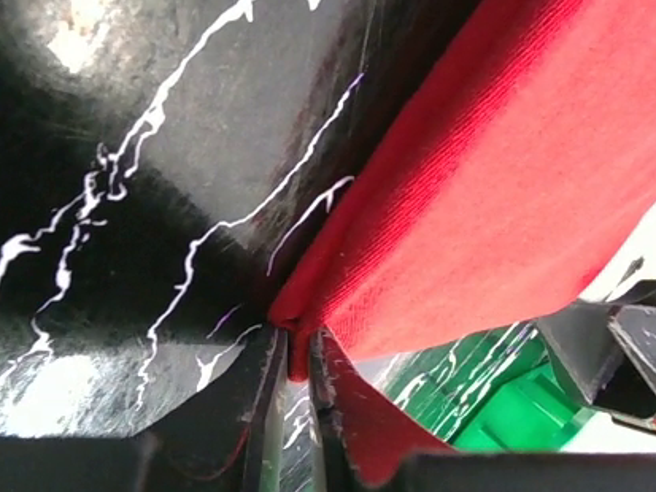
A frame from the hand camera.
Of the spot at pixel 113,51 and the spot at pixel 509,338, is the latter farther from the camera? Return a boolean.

true

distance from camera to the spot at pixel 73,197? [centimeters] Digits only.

8.3

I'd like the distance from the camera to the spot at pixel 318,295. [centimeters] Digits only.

13.3

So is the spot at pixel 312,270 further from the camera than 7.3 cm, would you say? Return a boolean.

true

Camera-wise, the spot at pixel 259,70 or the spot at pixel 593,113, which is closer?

spot at pixel 259,70

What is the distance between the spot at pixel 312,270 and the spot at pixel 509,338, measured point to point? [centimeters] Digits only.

27.4

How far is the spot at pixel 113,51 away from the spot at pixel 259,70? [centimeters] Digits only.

2.5

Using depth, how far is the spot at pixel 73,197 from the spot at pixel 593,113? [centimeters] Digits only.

12.9

